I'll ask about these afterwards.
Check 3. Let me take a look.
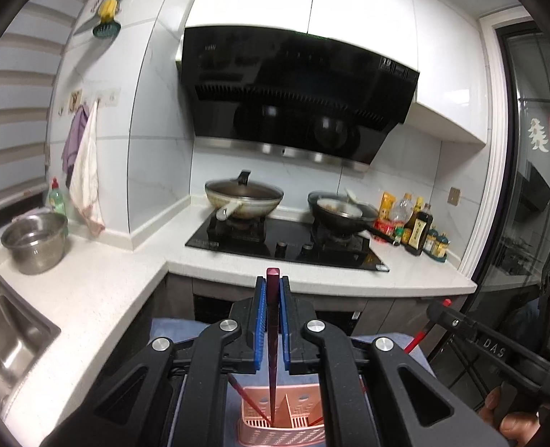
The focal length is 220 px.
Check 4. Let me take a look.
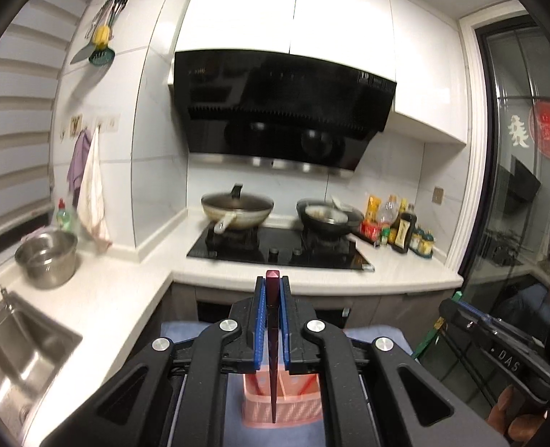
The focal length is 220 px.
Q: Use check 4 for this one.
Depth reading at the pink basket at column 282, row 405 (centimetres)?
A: approximately 25.7 centimeters
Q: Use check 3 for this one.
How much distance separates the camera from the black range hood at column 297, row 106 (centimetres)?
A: approximately 84.2 centimeters
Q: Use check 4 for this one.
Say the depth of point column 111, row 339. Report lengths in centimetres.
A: approximately 34.8 centimeters
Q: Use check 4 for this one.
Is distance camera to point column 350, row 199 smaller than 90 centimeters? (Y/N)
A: N
